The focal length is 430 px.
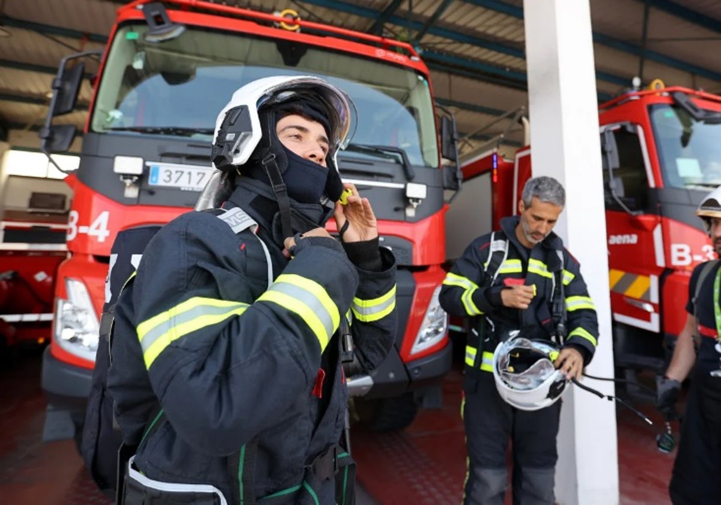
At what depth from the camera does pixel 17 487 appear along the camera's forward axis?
8.07 ft

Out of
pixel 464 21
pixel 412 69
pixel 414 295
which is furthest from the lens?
pixel 464 21

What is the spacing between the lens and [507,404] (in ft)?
6.33

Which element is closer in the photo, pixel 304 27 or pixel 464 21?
pixel 304 27

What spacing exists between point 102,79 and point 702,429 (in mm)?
3446

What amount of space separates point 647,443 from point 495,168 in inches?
115

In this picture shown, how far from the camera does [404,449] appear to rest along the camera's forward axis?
10.3ft

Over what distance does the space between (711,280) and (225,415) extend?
2.20 meters

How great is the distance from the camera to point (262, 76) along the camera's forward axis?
8.41 ft

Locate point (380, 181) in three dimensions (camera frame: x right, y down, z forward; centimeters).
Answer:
(12, -44, 262)

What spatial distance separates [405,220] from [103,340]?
1.79 metres

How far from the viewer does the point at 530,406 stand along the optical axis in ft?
5.80

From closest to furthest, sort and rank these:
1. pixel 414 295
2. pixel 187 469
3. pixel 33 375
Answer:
pixel 187 469 < pixel 414 295 < pixel 33 375

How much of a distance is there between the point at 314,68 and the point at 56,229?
12.2 feet

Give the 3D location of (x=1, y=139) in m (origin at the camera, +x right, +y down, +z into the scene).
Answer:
(-10.12, -3.19, 12.02)

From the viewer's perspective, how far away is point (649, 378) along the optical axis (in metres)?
4.70

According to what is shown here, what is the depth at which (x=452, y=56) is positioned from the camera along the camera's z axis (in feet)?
26.7

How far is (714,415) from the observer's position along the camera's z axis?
181 centimetres

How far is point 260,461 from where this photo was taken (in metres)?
0.90

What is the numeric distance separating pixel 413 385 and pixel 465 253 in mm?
871

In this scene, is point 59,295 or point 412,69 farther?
point 412,69

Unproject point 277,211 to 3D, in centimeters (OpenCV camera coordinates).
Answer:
(-20, -10, 104)

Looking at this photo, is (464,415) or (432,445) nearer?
(464,415)
